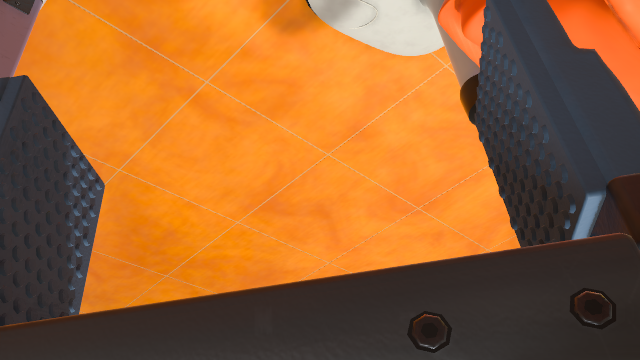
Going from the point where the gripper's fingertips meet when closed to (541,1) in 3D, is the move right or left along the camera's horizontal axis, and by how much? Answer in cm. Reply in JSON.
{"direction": "right", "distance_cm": 5.3}

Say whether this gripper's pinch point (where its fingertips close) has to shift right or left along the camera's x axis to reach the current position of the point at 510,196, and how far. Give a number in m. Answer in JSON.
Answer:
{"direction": "right", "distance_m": 0.051}

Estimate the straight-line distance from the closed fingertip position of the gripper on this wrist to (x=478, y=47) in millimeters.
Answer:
424

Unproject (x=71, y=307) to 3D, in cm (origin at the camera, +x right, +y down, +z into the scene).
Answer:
(-5.2, 2.7, 12.0)

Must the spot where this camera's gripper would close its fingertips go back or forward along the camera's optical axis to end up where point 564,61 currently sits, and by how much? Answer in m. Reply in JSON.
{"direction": "back", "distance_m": 0.034}

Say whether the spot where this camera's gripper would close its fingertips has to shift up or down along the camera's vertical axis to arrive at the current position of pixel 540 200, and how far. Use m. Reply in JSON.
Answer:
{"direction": "down", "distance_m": 0.022}

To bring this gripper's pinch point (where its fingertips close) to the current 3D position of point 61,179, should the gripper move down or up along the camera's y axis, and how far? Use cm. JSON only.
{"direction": "down", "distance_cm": 1.8}

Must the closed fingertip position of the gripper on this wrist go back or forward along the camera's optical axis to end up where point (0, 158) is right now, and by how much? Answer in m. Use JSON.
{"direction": "back", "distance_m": 0.025}

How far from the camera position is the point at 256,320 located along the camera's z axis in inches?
2.62

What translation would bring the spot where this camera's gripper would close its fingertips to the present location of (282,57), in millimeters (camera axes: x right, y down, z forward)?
(-69, -246, 1091)

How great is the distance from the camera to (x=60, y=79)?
1216 mm

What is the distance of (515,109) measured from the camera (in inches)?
4.07

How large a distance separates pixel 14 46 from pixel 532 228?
825mm

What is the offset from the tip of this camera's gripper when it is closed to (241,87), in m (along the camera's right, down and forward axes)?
(-0.165, -0.190, 1.146)

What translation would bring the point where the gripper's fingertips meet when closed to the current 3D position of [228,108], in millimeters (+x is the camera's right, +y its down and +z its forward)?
(-202, -148, 1191)

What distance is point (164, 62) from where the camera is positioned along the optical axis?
47.43 inches

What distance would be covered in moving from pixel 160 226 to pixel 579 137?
165.2 centimetres

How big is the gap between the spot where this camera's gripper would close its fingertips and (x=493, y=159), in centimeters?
5.2

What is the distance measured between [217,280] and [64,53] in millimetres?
976

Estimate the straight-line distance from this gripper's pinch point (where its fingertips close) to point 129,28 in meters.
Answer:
1.107
